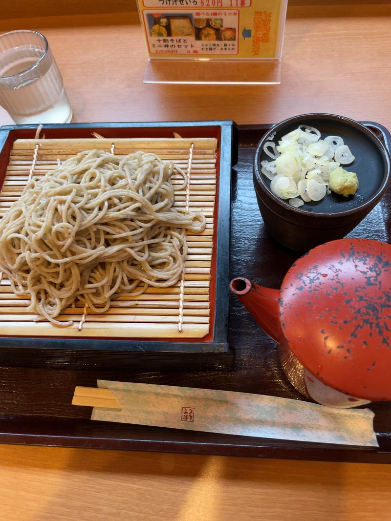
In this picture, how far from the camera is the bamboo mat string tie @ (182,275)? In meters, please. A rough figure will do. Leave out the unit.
0.42
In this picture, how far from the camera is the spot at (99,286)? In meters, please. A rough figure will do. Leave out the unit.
0.41
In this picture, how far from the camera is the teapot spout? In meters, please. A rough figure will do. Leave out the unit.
0.35
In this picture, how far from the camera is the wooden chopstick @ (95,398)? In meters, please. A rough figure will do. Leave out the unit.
0.39
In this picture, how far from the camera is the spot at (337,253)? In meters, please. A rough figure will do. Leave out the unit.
0.34
